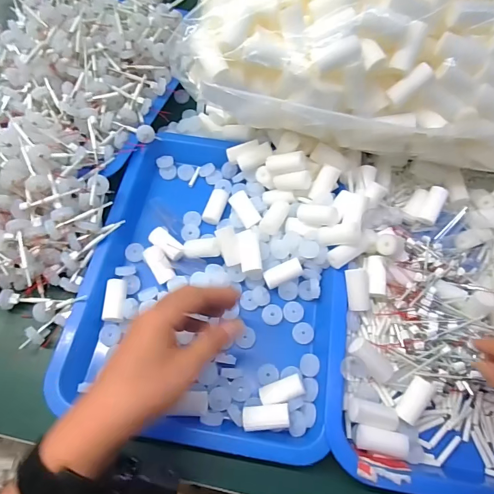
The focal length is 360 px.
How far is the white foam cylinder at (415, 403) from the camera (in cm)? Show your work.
Edges: (428, 381), (402, 420)
Physical size ≈ 4.3 cm
Apparent size = sqrt((428 - 402)^2 + (420 - 381)^2) = 47 px
Depth = focal length * physical size / apparent size = 360 * 4.3 / 47 = 32.9 cm
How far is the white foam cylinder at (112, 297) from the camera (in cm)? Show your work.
Edges: (117, 278), (111, 321)
Physical size ≈ 4.4 cm
Apparent size = sqrt((117 - 111)^2 + (321 - 278)^2) = 43 px
Depth = focal length * physical size / apparent size = 360 * 4.4 / 43 = 36.8 cm
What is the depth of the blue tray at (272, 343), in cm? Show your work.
Edges: (222, 141), (162, 441)
Physical size ≈ 32.6 cm
Apparent size = sqrt((222 - 162)^2 + (441 - 141)^2) = 306 px
Depth = focal length * physical size / apparent size = 360 * 32.6 / 306 = 38.4 cm
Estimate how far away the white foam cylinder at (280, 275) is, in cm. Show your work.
Edges: (265, 281), (301, 265)
Physical size ≈ 4.2 cm
Apparent size = sqrt((301 - 265)^2 + (281 - 265)^2) = 39 px
Depth = focal length * physical size / apparent size = 360 * 4.2 / 39 = 38.8 cm
